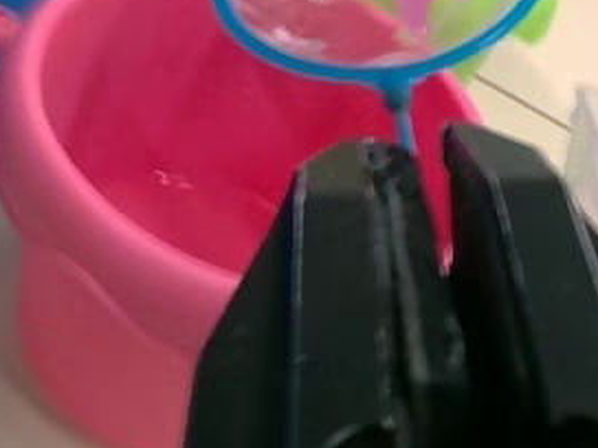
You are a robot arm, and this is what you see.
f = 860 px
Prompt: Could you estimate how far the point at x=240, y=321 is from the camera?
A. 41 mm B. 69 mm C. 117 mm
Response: B

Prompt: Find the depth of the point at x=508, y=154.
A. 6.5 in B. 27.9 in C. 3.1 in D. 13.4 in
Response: C

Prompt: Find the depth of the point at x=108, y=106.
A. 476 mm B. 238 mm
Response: B

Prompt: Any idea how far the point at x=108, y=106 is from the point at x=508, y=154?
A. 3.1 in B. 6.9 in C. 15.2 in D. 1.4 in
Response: B

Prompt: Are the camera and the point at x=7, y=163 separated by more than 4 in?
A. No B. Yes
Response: B

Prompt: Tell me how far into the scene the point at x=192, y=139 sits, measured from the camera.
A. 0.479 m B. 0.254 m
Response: B

